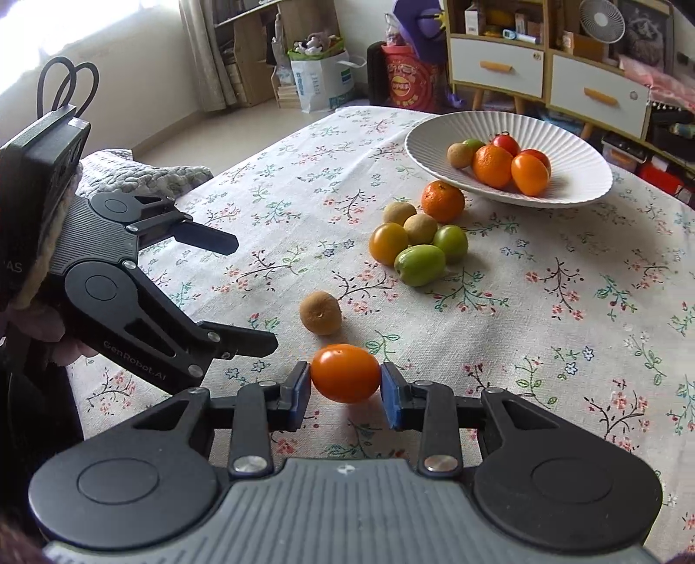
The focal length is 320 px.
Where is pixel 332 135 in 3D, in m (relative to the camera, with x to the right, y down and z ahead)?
(-0.017, -0.231, 0.429)

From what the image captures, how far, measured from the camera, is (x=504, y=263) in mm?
217

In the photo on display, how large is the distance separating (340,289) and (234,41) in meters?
2.244

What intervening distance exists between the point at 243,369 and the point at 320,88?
5.328 feet

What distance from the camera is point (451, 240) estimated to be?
217 mm

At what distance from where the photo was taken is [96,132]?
4.812ft

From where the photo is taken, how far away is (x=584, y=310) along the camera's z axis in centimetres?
18.1

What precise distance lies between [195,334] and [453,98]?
1.365 metres

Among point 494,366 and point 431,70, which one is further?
point 431,70

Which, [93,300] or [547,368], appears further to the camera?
[547,368]

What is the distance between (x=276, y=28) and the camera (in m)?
1.244

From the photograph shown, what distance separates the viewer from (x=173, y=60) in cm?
157.7

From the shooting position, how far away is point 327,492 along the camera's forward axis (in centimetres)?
4.9

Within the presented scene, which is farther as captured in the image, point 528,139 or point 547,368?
point 528,139

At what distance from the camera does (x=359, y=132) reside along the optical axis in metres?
0.423

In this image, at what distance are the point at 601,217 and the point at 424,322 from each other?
0.229 m

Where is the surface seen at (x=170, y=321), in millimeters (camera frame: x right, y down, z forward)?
(-84, 13, 140)

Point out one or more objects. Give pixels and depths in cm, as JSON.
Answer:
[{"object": "brown fruit", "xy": [320, 313], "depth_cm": 19.5}, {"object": "floral tablecloth", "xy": [564, 347], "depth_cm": 16.8}]
